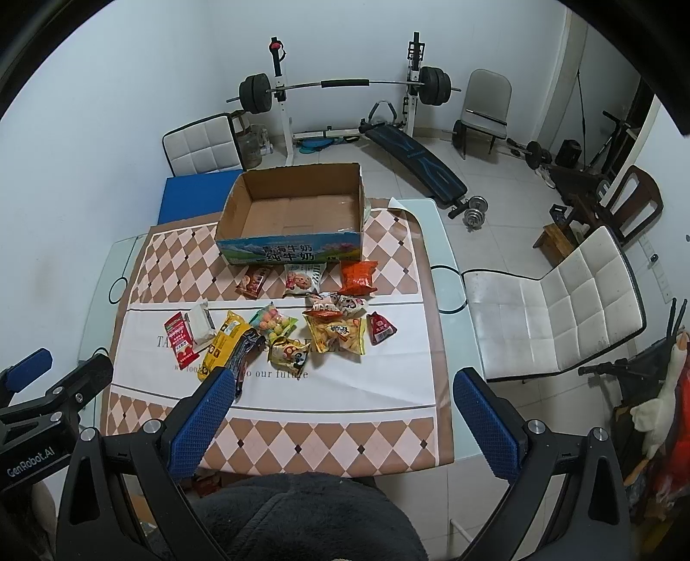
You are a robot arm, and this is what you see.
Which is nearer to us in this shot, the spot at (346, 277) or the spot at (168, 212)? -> spot at (346, 277)
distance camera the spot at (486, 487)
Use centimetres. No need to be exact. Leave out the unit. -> 85
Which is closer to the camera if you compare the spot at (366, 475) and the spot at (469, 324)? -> spot at (366, 475)
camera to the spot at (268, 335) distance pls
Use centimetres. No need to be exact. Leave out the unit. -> 53
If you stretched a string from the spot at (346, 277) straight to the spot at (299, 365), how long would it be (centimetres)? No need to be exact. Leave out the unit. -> 21
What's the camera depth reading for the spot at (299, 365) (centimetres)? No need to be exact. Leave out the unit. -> 49
